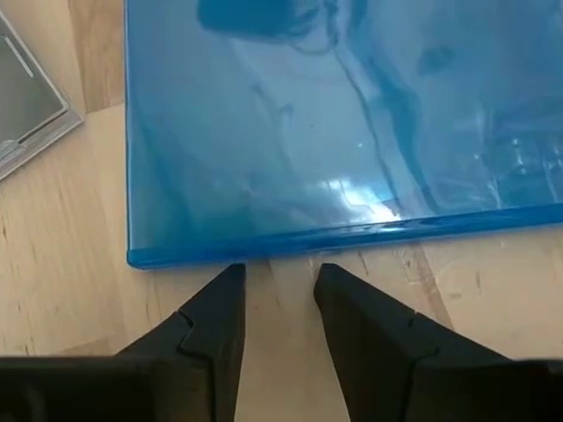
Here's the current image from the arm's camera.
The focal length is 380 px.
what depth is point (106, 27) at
roughly 13.8 centimetres
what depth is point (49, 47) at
roughly 13.5 centimetres
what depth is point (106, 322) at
roughly 11.6 centimetres
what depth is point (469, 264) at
roughly 12.2 centimetres
